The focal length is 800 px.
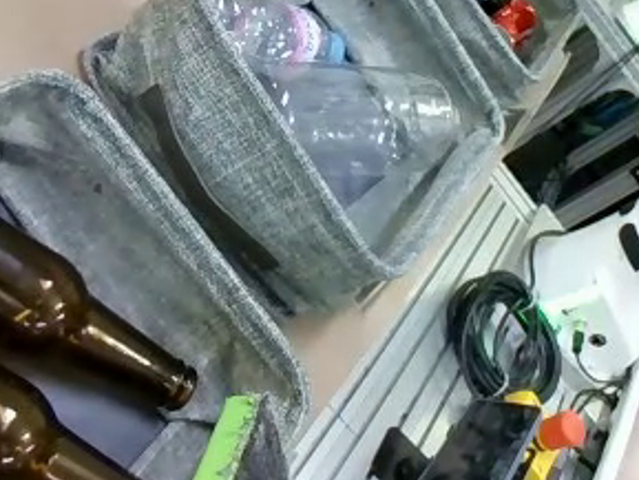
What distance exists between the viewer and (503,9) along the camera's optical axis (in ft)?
2.81

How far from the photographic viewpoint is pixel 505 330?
0.90 metres

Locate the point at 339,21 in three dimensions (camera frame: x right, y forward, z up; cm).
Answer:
(1.6, 66.8, 18.7)

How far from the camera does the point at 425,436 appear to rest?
767 mm

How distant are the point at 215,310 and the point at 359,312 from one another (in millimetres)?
168

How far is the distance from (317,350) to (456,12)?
0.36 metres

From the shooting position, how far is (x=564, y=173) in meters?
2.39

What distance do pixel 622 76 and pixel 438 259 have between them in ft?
3.97

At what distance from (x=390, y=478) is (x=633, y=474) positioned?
32.2 centimetres

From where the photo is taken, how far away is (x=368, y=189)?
24.29 inches

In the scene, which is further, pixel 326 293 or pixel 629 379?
pixel 629 379

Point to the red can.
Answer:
[518,14]

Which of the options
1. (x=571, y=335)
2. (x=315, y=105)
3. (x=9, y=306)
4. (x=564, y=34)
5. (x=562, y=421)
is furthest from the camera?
(x=571, y=335)

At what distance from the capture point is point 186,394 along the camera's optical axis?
0.41 m

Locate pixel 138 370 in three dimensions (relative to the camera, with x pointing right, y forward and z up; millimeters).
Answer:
(-91, 394, -66)

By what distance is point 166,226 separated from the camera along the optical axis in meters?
0.40

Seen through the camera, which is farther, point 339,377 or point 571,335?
point 571,335

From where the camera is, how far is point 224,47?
1.383 ft
